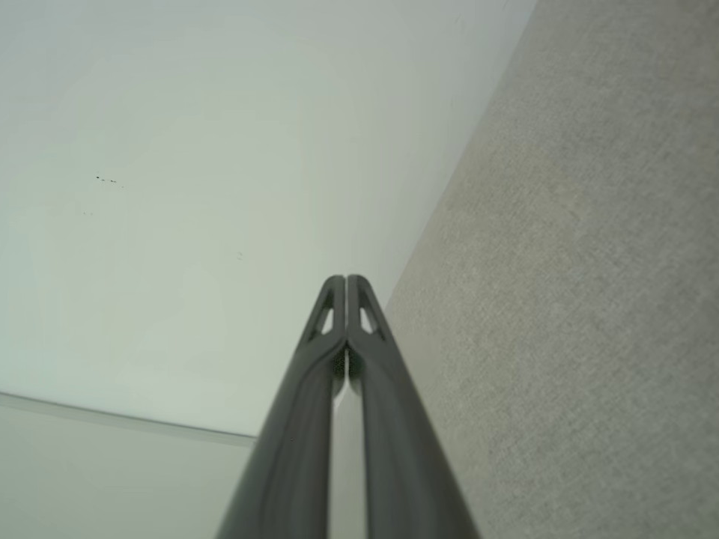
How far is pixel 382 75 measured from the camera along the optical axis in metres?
0.543

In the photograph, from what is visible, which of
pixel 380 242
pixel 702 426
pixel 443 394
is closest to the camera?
pixel 702 426

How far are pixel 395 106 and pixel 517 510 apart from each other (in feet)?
1.752

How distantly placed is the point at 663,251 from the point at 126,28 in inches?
26.22

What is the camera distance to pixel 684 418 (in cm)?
13.8

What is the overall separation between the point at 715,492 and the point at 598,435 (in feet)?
0.151

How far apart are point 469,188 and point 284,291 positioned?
513 millimetres

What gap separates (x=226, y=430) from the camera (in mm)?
1052

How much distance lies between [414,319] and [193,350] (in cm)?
67.1

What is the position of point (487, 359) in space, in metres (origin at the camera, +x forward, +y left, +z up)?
(0.251, -0.087, -0.060)

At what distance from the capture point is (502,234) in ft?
0.884

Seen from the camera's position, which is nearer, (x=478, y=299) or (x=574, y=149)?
(x=574, y=149)

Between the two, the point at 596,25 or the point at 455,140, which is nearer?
the point at 596,25

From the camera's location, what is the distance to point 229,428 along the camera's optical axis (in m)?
1.049

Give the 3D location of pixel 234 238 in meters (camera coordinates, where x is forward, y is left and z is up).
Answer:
(0.693, 0.240, 0.062)

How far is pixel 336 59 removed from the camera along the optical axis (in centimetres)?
52.9

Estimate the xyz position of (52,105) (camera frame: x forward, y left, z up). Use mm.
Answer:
(548, 496, 266)

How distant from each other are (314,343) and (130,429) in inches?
45.08

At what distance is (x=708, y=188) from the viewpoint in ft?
0.480

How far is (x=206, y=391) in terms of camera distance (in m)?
0.950

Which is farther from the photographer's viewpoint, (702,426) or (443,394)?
(443,394)

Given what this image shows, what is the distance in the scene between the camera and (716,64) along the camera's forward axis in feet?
0.497

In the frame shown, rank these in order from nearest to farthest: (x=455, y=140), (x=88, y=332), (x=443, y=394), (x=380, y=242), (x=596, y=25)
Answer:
(x=596, y=25) < (x=443, y=394) < (x=455, y=140) < (x=380, y=242) < (x=88, y=332)
